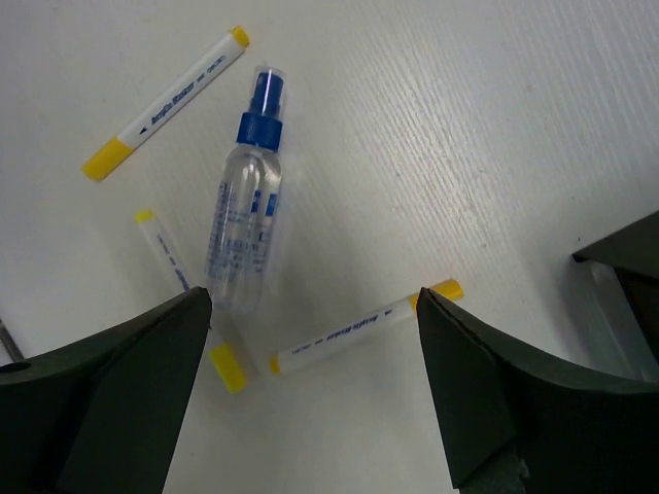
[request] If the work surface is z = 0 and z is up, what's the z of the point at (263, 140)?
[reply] 2.1 cm
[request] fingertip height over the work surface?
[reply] 9.1 cm
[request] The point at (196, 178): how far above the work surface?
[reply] 0.0 cm
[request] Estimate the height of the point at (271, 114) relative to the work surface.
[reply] 2.0 cm
